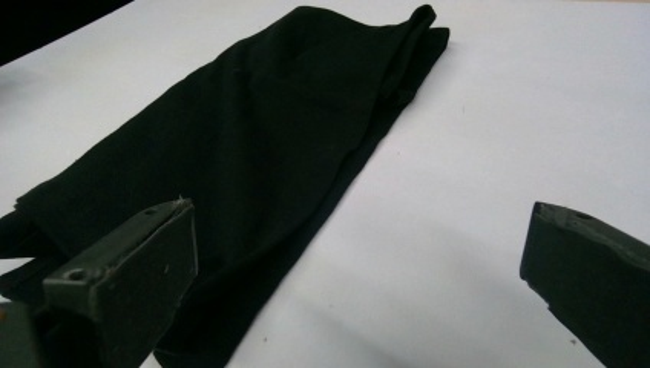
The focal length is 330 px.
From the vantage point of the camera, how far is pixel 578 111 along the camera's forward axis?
207mm

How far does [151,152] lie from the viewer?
25.1cm

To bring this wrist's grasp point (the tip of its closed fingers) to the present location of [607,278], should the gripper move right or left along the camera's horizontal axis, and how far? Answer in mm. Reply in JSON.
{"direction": "right", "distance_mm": 49}

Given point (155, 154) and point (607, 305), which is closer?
point (607, 305)

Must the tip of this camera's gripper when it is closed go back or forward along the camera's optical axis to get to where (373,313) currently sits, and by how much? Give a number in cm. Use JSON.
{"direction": "forward", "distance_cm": 3.8}

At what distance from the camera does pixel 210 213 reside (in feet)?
0.664

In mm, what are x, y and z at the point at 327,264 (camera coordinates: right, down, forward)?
(1, 41, 171)

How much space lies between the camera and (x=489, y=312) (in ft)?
0.461

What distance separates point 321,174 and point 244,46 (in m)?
0.174

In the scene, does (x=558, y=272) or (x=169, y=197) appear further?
(x=169, y=197)

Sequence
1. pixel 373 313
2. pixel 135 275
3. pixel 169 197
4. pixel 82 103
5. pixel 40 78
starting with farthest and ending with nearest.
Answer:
pixel 40 78
pixel 82 103
pixel 169 197
pixel 373 313
pixel 135 275

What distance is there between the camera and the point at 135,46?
1.441ft

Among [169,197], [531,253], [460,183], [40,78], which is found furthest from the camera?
[40,78]

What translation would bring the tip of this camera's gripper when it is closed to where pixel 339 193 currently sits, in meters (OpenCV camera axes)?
(0.000, -0.001, 0.087)

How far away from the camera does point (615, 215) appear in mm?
157

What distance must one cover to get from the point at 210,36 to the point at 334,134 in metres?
0.275

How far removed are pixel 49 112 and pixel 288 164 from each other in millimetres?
309

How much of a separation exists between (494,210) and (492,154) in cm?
4.3

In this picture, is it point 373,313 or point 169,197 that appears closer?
point 373,313

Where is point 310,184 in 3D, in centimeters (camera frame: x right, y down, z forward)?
(-0.9, 0.0, 20.6)

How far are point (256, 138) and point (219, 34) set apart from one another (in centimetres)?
23.8

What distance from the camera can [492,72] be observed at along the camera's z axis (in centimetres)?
25.1

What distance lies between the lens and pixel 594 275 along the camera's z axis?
2.79 inches

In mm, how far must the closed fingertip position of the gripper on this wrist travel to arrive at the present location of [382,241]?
69

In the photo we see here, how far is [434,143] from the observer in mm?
213

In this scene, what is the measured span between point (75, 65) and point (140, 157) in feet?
0.987

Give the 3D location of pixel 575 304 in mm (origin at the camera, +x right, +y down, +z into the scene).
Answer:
(57, 28, 76)
